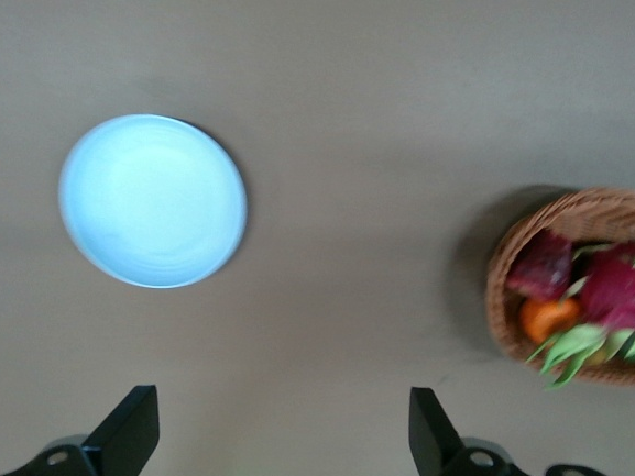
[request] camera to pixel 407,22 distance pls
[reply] about 0.478 meters
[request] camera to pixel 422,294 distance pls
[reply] about 0.569 meters
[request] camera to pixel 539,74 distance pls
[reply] about 0.508 meters
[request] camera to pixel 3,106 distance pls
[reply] about 0.458 meters
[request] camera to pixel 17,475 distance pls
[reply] about 0.102 meters
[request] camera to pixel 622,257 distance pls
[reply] about 0.493 meters
